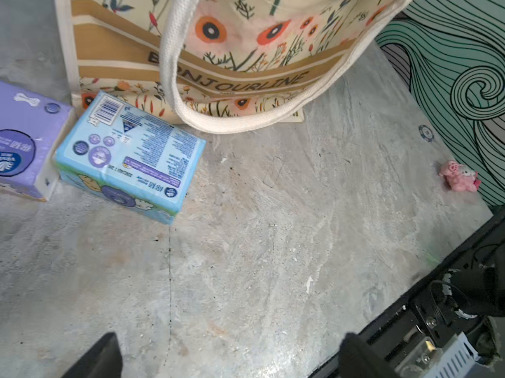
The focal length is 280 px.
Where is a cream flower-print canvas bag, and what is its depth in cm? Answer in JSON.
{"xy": [200, 28], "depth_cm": 24.4}
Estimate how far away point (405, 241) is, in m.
0.470
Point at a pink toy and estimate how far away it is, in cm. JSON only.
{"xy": [461, 178], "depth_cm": 55.1}
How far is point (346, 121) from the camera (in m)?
0.533
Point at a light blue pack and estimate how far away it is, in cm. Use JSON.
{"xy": [124, 154], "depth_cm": 30.4}
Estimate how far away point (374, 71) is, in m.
0.640
